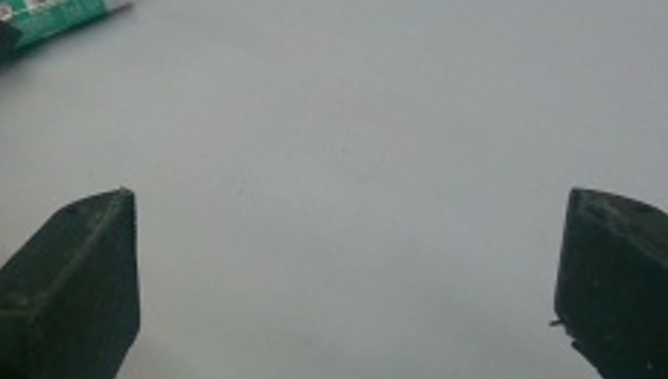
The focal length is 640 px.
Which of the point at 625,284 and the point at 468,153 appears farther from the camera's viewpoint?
the point at 468,153

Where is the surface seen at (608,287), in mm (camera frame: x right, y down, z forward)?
(38, 13, 90)

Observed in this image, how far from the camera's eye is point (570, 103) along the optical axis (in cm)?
23.8

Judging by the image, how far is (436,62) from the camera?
263 millimetres

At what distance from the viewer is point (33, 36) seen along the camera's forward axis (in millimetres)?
305

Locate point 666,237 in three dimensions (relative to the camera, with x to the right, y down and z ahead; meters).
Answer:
(0.043, 0.006, 0.085)

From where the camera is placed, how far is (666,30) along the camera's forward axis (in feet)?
0.84

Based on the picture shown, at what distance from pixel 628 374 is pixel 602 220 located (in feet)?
0.07

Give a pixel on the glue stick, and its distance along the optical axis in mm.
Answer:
[56,1], 301 mm

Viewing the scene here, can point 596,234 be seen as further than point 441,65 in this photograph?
No

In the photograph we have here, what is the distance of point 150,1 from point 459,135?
0.18m

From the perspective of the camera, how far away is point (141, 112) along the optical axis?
10.61 inches

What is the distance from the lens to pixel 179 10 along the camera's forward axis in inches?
12.42

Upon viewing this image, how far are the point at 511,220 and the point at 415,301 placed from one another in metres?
0.04

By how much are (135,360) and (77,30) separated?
196 millimetres

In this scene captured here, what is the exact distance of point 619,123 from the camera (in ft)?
0.75

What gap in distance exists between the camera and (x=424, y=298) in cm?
19.5

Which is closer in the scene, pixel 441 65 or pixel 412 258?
pixel 412 258
